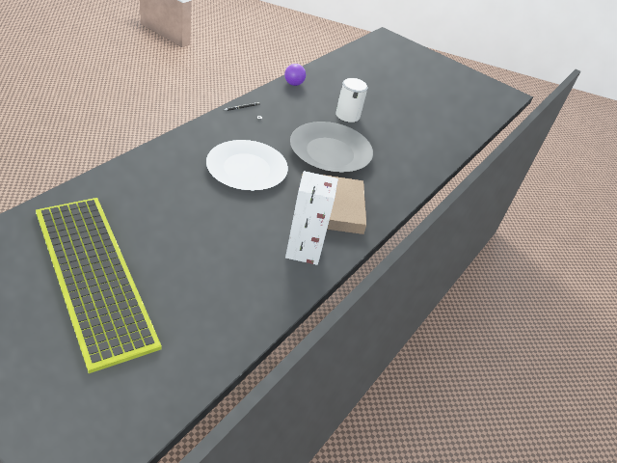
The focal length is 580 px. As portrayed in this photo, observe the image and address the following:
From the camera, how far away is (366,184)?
1.533 m

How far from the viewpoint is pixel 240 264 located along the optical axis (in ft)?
4.124

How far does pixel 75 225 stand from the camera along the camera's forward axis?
1.243 meters

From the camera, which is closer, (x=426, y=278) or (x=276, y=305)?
(x=276, y=305)

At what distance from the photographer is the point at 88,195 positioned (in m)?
1.335

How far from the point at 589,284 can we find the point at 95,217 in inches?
74.45

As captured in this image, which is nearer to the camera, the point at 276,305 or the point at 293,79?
the point at 276,305

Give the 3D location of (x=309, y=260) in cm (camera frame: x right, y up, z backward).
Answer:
(0.3, -6.5, -128.7)

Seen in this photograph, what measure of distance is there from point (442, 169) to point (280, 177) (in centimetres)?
48.3

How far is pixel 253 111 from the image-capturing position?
1697 mm

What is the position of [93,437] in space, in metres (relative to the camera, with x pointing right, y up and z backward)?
(-0.346, -0.330, -0.937)

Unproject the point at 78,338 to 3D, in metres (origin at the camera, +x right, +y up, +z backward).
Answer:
(-0.412, -0.191, -1.047)

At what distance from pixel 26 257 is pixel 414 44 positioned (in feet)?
5.255

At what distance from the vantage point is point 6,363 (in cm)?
100.5

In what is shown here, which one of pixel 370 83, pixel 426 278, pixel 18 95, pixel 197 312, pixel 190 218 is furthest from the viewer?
pixel 18 95

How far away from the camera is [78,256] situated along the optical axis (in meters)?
1.179

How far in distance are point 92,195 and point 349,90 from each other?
764 mm

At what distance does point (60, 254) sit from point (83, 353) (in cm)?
24.7

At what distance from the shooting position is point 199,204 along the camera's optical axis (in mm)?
1374

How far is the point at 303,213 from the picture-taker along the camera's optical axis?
1.199 meters

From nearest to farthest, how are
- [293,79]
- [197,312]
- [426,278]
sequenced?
[197,312] < [426,278] < [293,79]

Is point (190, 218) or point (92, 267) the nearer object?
point (92, 267)

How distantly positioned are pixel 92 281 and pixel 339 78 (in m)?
1.118
